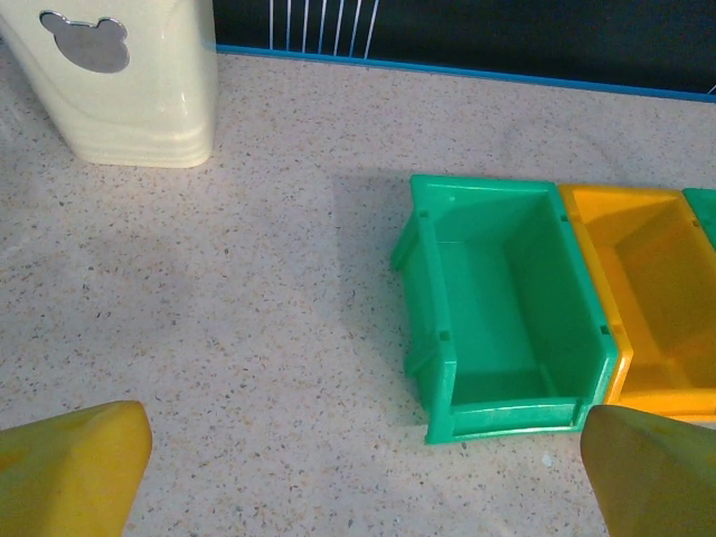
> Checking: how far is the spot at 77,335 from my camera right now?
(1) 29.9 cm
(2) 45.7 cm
1
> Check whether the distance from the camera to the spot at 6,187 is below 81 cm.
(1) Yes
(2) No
1
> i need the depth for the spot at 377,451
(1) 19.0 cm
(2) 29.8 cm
2
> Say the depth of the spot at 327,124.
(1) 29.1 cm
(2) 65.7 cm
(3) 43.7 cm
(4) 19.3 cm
3
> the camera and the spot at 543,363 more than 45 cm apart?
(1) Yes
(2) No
2
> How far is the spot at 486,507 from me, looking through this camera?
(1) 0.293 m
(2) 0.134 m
1
